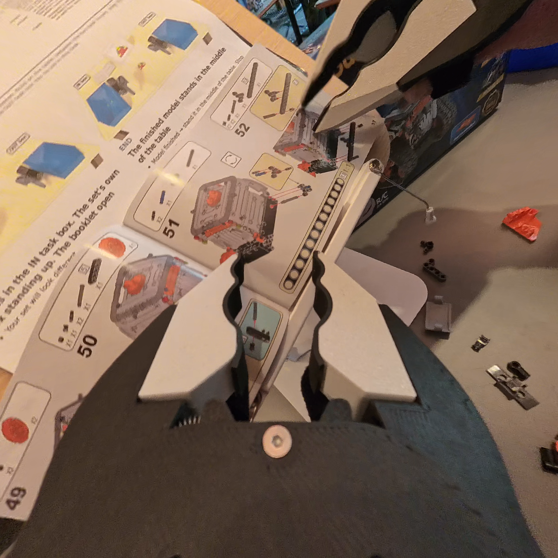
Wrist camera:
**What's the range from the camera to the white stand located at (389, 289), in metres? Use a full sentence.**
The white stand located at (389, 289) appears at a camera distance of 0.31 metres.

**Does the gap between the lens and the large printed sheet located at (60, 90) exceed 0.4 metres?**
no

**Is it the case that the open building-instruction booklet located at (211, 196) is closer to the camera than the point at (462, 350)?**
yes

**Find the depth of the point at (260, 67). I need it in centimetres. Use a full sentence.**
In camera coordinates, the point at (260, 67) has a depth of 19 centimetres.

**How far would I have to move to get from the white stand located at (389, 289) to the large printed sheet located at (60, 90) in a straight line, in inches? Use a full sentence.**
Taking depth into account, the white stand located at (389, 289) and the large printed sheet located at (60, 90) are 14 inches apart.

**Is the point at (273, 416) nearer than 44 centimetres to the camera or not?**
yes

